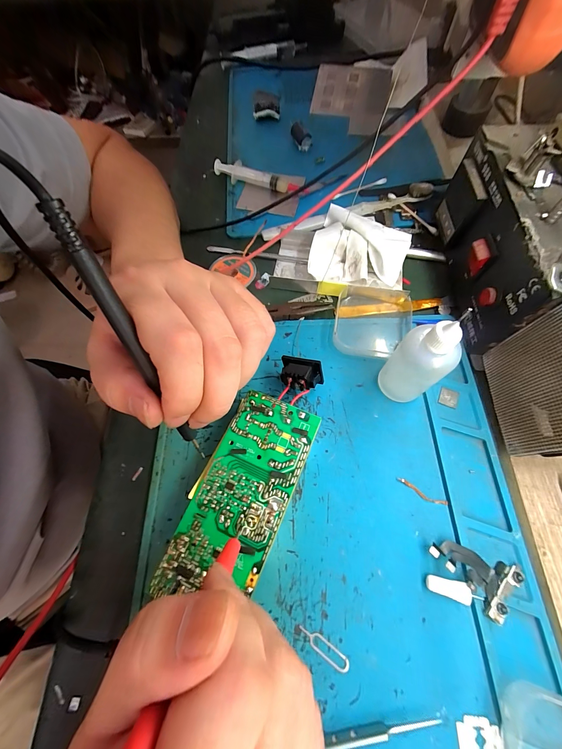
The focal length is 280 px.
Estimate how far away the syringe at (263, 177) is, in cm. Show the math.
Edge pixels: (213, 166), (302, 186)
True size ≈ 10.4 cm
Size in the image = sqrt((302 - 213)^2 + (186 - 166)^2) = 91 px
Depth = focal length * true size / size in the image = 280 * 10.4 / 91 = 32.0 cm
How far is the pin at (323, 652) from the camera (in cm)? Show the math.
Edge pixels: (299, 625), (348, 670)
True size ≈ 3.9 cm
Size in the image = sqrt((348 - 299)^2 + (670 - 625)^2) = 67 px
Depth = focal length * true size / size in the image = 280 * 3.9 / 67 = 16.3 cm
